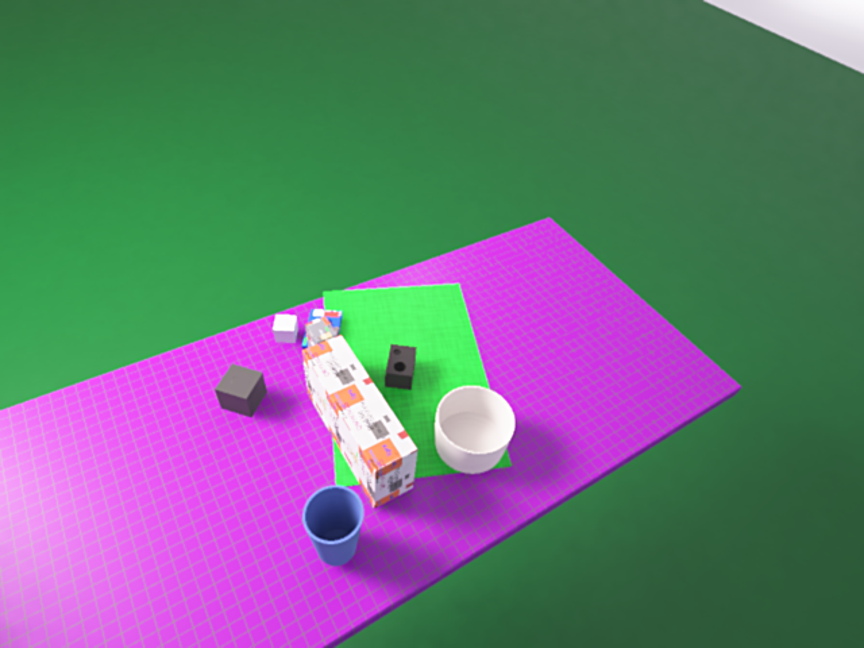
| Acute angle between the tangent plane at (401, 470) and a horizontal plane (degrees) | 90 |
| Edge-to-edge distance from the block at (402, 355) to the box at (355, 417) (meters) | 0.050 |
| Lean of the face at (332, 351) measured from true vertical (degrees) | 90 |
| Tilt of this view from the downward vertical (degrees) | 42 |
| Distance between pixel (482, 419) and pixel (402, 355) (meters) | 0.159 |
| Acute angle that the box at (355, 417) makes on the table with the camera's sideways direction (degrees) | 58 |
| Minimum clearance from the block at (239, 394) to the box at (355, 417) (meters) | 0.063 |
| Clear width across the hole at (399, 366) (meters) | 0.020 |
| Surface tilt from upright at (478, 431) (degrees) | 90 |
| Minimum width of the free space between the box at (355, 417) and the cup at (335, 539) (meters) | 0.032 |
